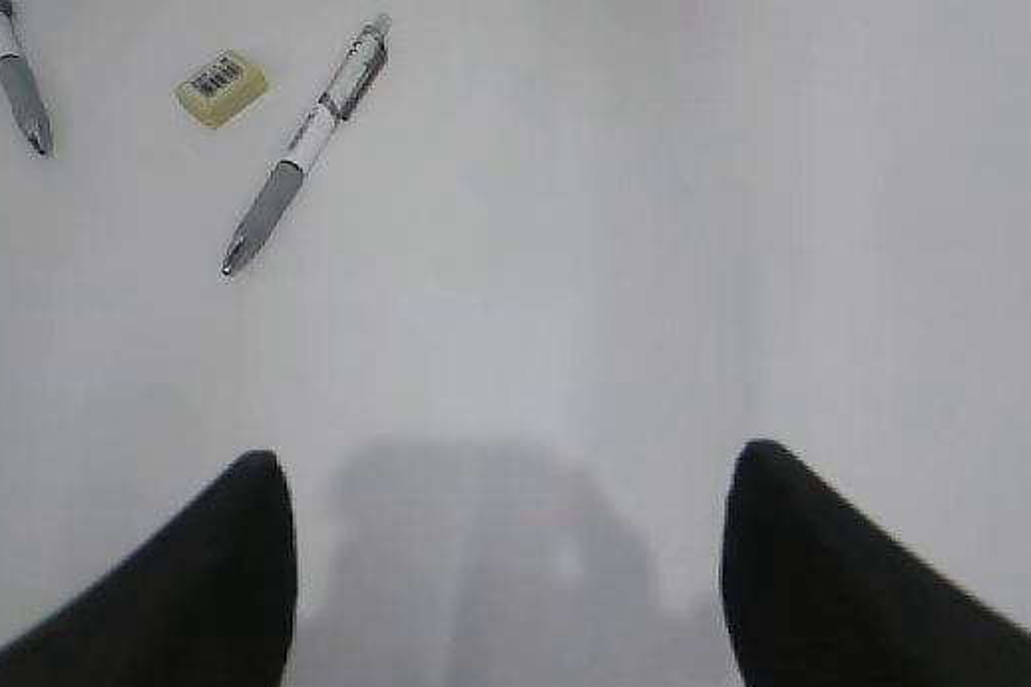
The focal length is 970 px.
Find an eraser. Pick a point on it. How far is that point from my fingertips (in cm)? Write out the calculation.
Where the fingertips would meet: pixel (513, 518), depth ≈ 12.1 cm
Eraser: pixel (223, 84), depth ≈ 41.5 cm
Forward = object depth - fingertip depth = 41.5 - 12.1 = 29.4 cm
Right of the fingertips ≈ -12.5 cm
Down from the fingertips ≈ -12.2 cm
Distance = √(forward² + right² + down²) = √(29.4² + (-12.5)² + (-12.2)²) = 34.2 cm
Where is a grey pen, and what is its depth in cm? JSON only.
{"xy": [305, 142], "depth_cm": 40.4}
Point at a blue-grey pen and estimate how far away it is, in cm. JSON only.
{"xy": [2, 40], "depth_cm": 42.8}
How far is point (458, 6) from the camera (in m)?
0.452
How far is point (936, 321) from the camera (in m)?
0.375
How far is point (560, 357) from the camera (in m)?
0.366
